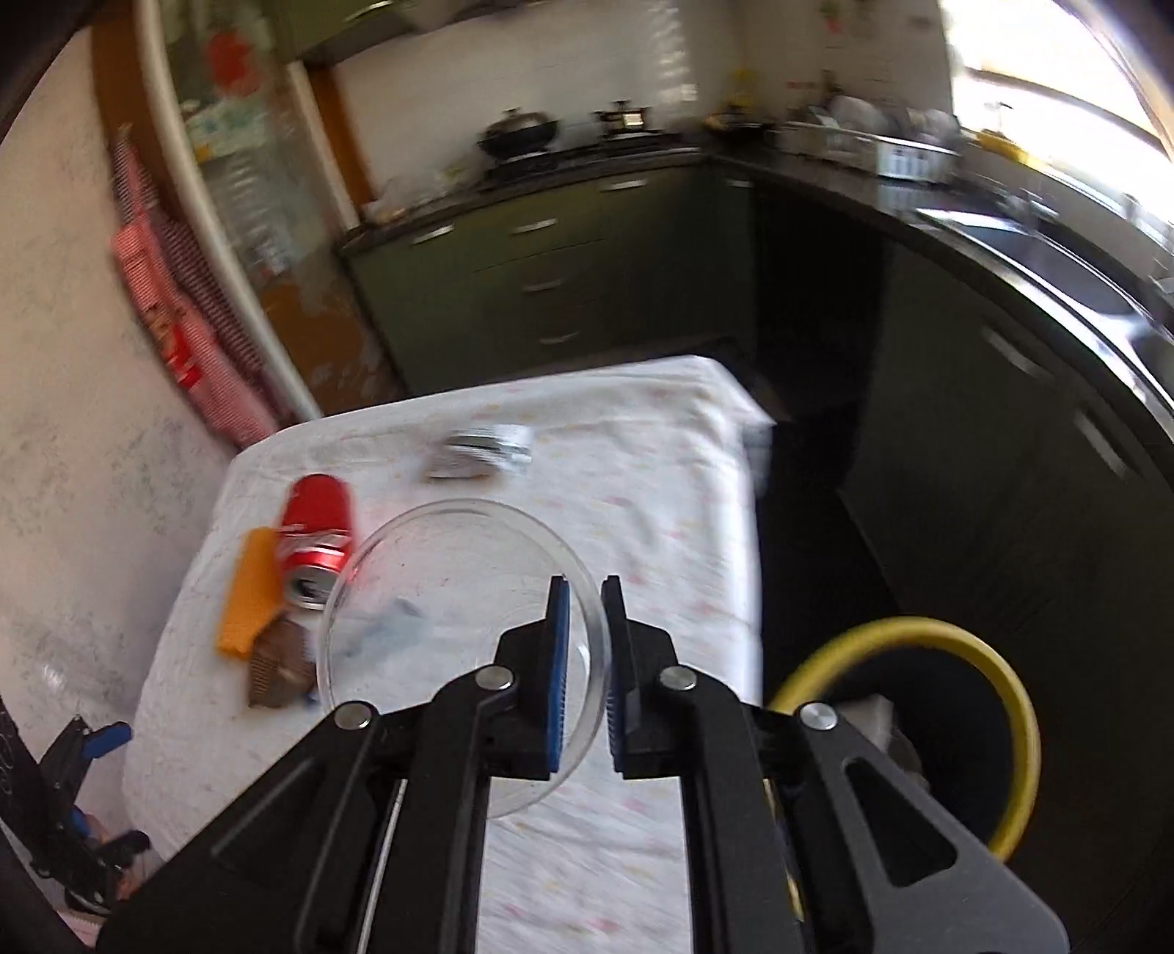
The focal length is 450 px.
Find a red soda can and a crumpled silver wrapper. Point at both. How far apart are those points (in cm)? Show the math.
Red soda can: at (316, 540), depth ≈ 30.6 cm
Crumpled silver wrapper: at (483, 450), depth ≈ 38.3 cm
Offset across the image ≈ 14.1 cm
Depth offset = 38.3 − 30.6 = 7.7 cm
Distance = √(offset across the image² + depth offset²) = √(14.1² + 7.7²) = 16.1 cm
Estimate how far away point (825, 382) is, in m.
0.961
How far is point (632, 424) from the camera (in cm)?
39.0
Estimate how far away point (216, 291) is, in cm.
77.3
